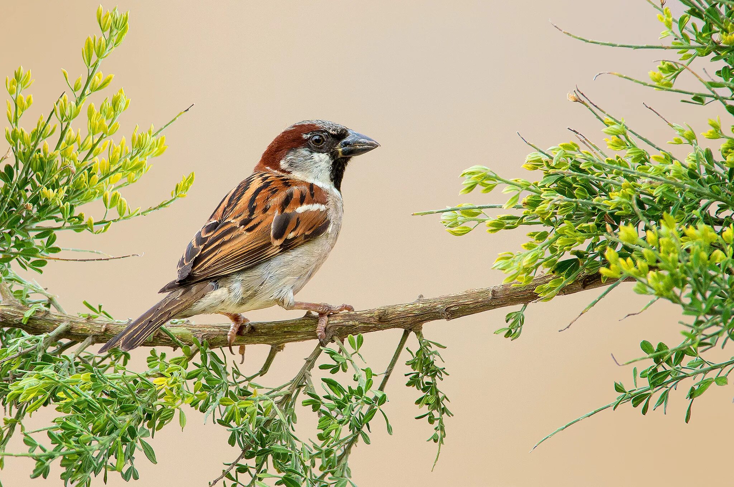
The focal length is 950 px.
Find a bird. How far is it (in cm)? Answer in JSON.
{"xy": [264, 237], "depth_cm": 38.5}
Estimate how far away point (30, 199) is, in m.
0.30
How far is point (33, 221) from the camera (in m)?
0.30
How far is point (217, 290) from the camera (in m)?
0.36
